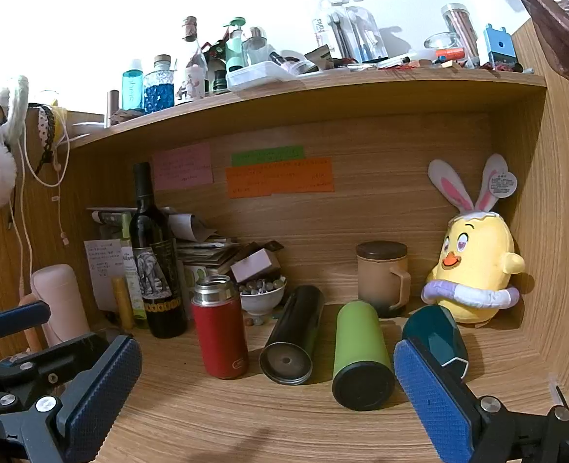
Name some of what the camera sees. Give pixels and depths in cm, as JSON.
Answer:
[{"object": "cluttered shelf", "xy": [321, 92], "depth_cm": 33.7}]

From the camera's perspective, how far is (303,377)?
13.10 inches

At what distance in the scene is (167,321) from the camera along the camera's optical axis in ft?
1.51

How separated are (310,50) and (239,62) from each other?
15.5 centimetres

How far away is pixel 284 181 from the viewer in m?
0.57

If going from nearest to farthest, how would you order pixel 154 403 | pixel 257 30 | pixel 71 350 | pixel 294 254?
pixel 71 350 → pixel 154 403 → pixel 257 30 → pixel 294 254

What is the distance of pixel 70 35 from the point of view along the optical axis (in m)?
0.64

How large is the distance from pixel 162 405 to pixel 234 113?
396mm

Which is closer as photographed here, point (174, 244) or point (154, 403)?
point (154, 403)

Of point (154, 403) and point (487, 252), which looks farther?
point (487, 252)

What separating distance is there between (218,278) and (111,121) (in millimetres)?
328

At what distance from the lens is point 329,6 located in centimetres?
44.0

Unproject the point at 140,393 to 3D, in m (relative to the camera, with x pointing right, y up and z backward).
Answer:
(-0.183, -0.206, -0.312)

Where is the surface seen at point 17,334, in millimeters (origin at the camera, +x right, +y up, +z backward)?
(-446, -163, -331)

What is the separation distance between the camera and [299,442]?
0.24m

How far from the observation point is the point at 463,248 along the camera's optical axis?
0.40 m

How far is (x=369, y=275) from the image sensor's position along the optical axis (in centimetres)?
47.6

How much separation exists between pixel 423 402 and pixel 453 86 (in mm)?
363
